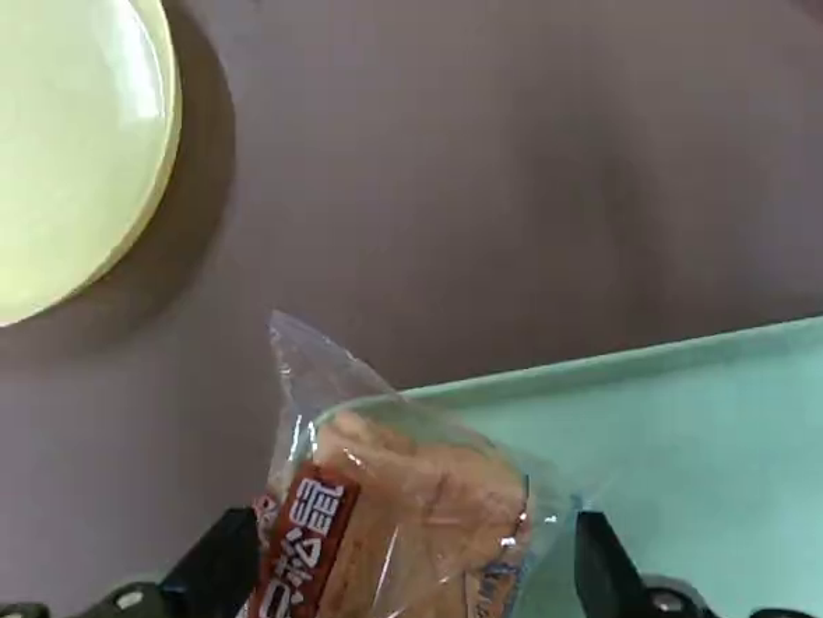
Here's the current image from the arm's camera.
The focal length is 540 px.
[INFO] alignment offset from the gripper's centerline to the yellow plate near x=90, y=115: 14 centimetres left; 13 centimetres up
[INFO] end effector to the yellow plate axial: 8 centimetres
